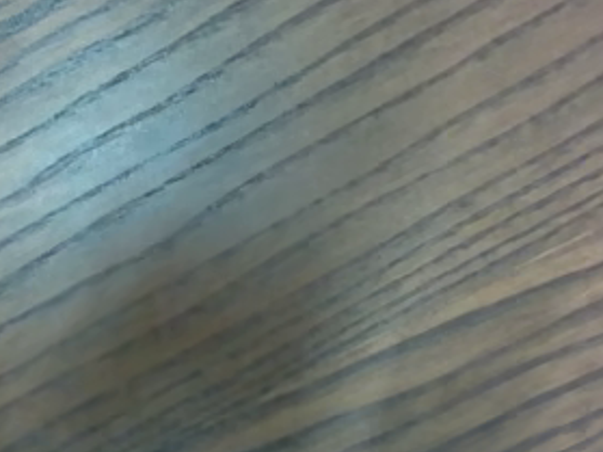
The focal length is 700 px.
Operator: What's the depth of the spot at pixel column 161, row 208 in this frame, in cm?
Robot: 17.5 cm.
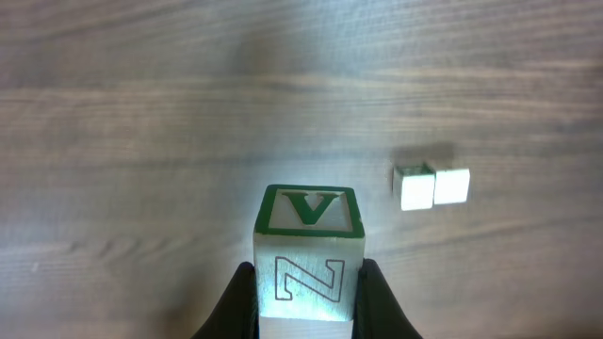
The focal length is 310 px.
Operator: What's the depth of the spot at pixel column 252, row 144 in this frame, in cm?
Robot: 28.7 cm.
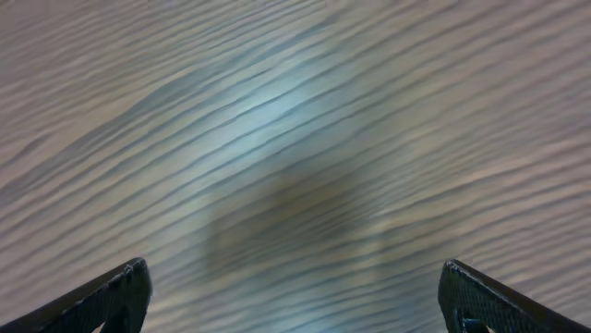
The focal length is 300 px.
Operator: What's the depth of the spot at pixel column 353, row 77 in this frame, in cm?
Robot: 17.6 cm.
